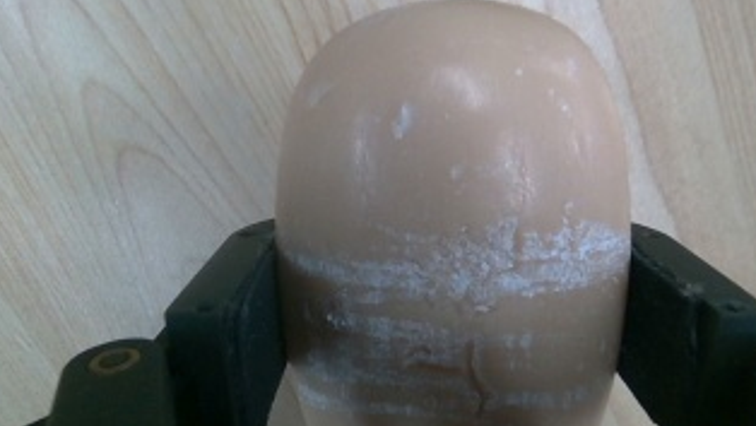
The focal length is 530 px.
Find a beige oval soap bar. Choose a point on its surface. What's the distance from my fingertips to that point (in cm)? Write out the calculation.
Where the fingertips would meet: pixel (457, 270), depth ≈ 11.2 cm
Beige oval soap bar: pixel (453, 210), depth ≈ 6.4 cm
Forward = object depth - fingertip depth = 6.4 - 11.2 = -4.8 cm
Right of the fingertips ≈ -0.4 cm
Down from the fingertips ≈ -1.0 cm
Straight-line distance = √(forward² + right² + down²) = √((-4.8)² + (-0.4)² + (-1.0)²) = 4.9 cm
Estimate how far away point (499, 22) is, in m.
0.067
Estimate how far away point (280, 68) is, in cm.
11.5
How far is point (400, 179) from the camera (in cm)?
6.4
